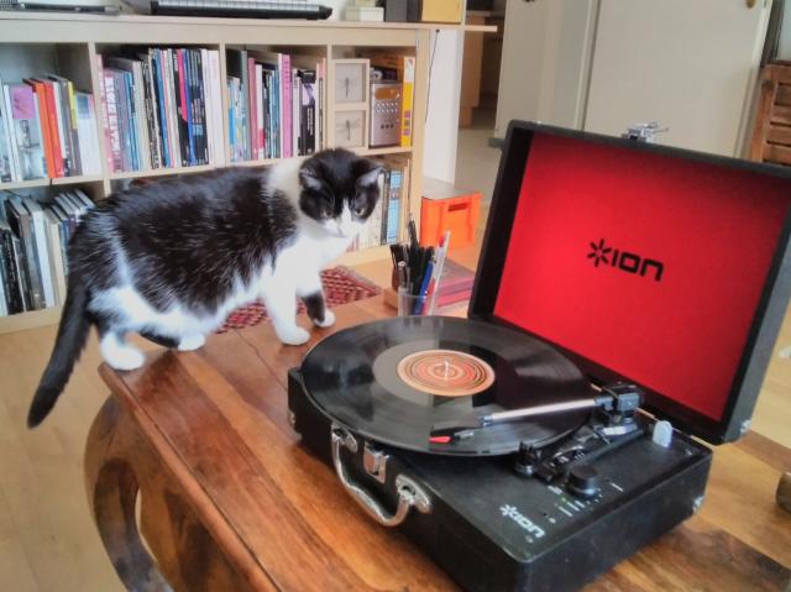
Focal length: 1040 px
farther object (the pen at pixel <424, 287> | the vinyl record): pen
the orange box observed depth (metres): 2.73
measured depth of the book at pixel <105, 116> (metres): 2.15
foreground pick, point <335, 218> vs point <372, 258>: point <335, 218>
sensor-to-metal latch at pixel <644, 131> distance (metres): 1.14
